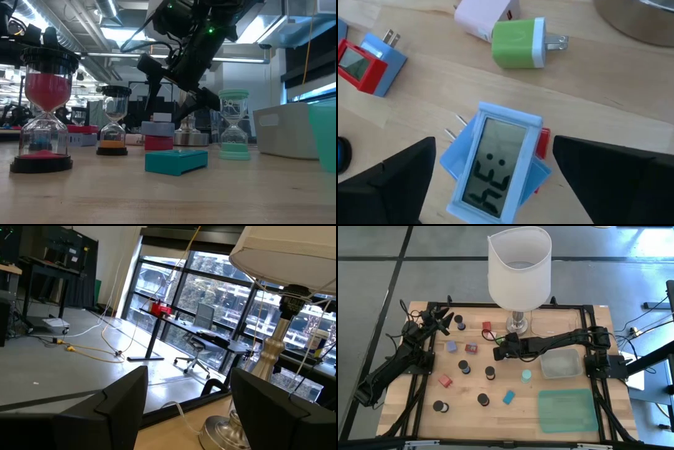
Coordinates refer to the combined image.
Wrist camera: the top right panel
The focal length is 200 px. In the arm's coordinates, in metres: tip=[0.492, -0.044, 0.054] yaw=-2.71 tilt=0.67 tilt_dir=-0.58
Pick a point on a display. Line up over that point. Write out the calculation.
Display: pixel (498, 163)
Going straight down, the gripper lands at: (497, 146)
Gap right in the image ≈ 0.000 m
Gap up in the image ≈ -0.009 m
Image right, in the arm's axes = (cos(yaw), sin(yaw)) = (cos(-2.71), sin(-2.71)) = (-0.908, -0.418)
Image up, in the arm's axes = (-sin(yaw), cos(yaw)) = (0.418, -0.908)
Move = gap right × image right + gap up × image up = 0.000 × (-0.908, -0.418) + (-0.009) × (0.418, -0.908) = (-0.004, 0.008) m
Target = tip + move = (0.492, -0.044) + (-0.004, 0.008) = (0.488, -0.036) m
Distance to move = √((-0.004)² + 0.008²) = 0.009 m
Lined up to begin with (within 0.02 m)? 0.009 < 0.02, so yes
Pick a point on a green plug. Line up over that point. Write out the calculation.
Green plug: pixel (520, 42)
Going straight down, the gripper lands at: (497, 146)
Gap right in the image ≈ 0.009 m
Gap up in the image ≈ 0.076 m
Image right, in the arm's axes = (cos(yaw), sin(yaw)) = (cos(-2.71), sin(-2.71)) = (-0.908, -0.418)
Image up, in the arm's axes = (-sin(yaw), cos(yaw)) = (0.418, -0.908)
Move = gap right × image right + gap up × image up = 0.009 × (-0.908, -0.418) + 0.076 × (0.418, -0.908) = (0.024, -0.073) m
Target = tip + move = (0.492, -0.044) + (0.024, -0.073) = (0.516, -0.117) m
Distance to move = √(0.024² + (-0.073)²) = 0.077 m
Lined up to begin with (within 0.02 m)? 0.077 ≥ 0.02, so no
